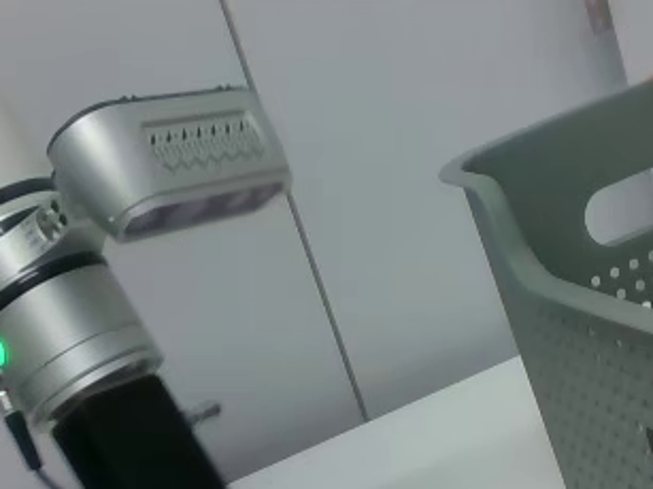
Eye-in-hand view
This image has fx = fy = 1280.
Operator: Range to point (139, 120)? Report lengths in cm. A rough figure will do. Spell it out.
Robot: fifty-one centimetres
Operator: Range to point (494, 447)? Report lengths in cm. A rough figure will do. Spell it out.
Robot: seventy-six centimetres
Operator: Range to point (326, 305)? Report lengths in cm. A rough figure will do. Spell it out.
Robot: eighty-eight centimetres
